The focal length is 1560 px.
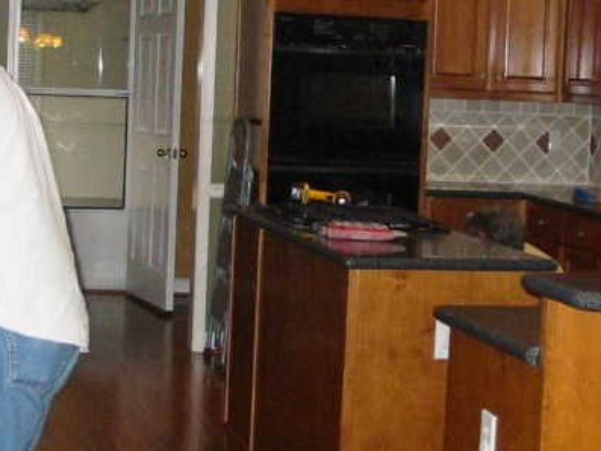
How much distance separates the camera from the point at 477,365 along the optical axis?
137 inches

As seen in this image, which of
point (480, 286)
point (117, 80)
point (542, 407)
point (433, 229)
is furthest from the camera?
point (117, 80)

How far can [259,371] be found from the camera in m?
5.44

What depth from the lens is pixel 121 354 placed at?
7.44 meters

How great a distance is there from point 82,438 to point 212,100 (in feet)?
7.99

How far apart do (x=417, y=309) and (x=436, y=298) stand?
0.06 m

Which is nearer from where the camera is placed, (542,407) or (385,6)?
(542,407)

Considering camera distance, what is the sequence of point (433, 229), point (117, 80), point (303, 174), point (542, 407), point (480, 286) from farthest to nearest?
point (117, 80), point (303, 174), point (433, 229), point (480, 286), point (542, 407)

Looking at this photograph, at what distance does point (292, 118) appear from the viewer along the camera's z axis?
716 cm

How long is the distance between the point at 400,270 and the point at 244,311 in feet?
4.18

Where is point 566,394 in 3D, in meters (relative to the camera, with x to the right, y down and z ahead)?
(0.53, 0.34, 3.09)

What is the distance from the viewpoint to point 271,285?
529 cm

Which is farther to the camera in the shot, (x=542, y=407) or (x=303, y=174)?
(x=303, y=174)

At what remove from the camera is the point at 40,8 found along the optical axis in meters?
9.64

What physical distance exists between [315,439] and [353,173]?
8.63ft

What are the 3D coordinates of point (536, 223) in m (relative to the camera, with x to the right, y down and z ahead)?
(1.10, -0.01, 7.24)

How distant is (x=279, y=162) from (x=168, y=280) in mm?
1580

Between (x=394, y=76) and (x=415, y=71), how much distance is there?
11cm

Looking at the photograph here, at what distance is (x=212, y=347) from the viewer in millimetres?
7464

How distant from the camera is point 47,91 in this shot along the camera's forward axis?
9566mm

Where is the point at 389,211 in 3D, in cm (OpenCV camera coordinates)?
(34, -5, 594)

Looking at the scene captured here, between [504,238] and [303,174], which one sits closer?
[504,238]

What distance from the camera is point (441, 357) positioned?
4531 mm
